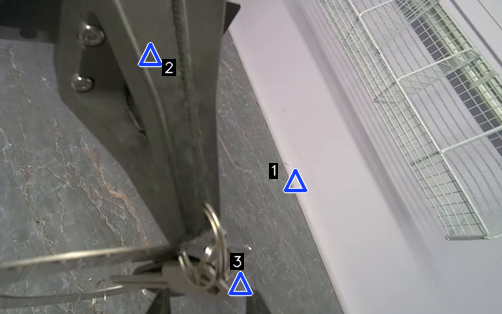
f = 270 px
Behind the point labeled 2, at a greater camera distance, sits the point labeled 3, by 39 centimetres.
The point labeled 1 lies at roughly 71 centimetres from the camera.
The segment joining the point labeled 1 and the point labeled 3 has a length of 31 centimetres.
